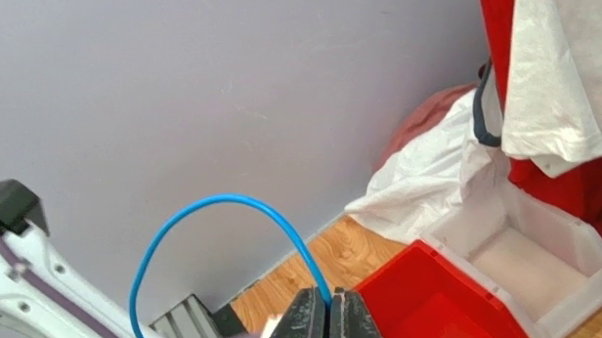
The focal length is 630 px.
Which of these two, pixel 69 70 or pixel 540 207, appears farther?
pixel 69 70

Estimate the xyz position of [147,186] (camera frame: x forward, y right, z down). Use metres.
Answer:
(0.833, -0.200, 0.024)

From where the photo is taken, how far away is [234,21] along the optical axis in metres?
0.795

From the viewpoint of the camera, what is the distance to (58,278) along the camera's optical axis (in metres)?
0.451

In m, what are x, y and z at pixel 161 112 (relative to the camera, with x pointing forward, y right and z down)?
(0.804, -0.173, -0.068)

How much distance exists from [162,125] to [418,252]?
0.358 metres

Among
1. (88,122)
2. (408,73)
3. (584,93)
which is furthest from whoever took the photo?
(408,73)

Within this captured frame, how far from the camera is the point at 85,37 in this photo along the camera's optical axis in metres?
0.735

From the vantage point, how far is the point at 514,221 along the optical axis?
2.431 ft

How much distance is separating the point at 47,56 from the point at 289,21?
0.292 m

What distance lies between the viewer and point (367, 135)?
940mm

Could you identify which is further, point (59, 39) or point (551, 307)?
point (59, 39)

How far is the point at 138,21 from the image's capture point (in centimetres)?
75.1

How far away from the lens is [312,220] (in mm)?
962

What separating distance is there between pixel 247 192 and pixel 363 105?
0.679ft

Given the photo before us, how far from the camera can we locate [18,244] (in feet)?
1.469

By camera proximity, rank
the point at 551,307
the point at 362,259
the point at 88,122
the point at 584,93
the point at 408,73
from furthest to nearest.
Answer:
the point at 408,73 > the point at 362,259 > the point at 88,122 > the point at 551,307 > the point at 584,93

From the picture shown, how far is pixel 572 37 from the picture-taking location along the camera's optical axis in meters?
0.440

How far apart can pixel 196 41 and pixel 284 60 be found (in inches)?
4.69

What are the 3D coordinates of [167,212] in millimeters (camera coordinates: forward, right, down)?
(861, -180, 60)

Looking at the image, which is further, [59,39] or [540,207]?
[59,39]

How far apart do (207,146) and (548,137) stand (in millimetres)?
483

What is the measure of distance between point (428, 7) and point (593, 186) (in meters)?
0.372
